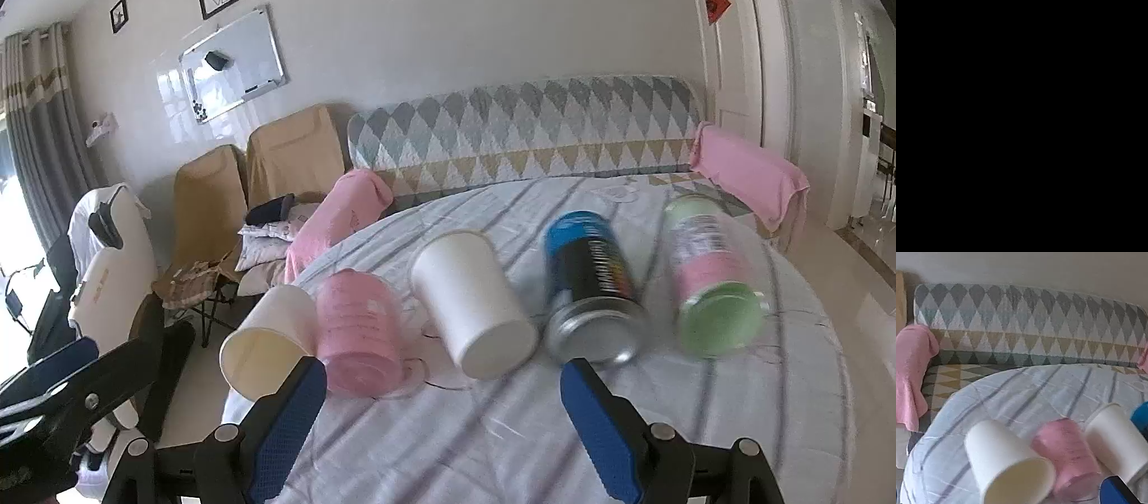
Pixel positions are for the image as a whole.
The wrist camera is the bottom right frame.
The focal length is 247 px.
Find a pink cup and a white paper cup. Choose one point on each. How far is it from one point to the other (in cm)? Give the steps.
Pink cup: at (1066, 460), depth ≈ 22.1 cm
White paper cup: at (1006, 468), depth ≈ 18.9 cm
Gap in the image plane ≈ 5.8 cm
Depth gap = 22.1 − 18.9 = 3.2 cm
Total distance = √(gap in the image plane² + depth gap²) = √(5.8² + 3.2²) = 6.6 cm
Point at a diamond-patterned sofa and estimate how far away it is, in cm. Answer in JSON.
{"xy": [1034, 324], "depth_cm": 131.0}
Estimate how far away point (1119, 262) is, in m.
1.315
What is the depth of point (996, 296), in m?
1.260
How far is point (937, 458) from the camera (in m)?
0.284
